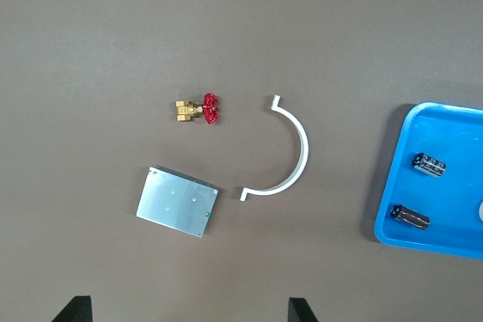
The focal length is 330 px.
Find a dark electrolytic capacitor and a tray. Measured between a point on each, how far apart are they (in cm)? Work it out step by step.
Dark electrolytic capacitor: at (403, 214), depth ≈ 61.0 cm
Tray: at (442, 130), depth ≈ 59.5 cm
Offset in the image plane ≈ 16.3 cm
Depth offset = 61.0 - 59.5 = 1.5 cm
Total distance = √(offset in the image plane² + depth offset²) = √(16.3² + 1.5²) = 16.4 cm
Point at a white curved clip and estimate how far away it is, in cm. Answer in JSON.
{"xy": [304, 152], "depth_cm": 59.2}
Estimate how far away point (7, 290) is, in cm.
71.4
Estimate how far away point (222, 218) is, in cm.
65.4
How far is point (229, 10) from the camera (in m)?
0.564
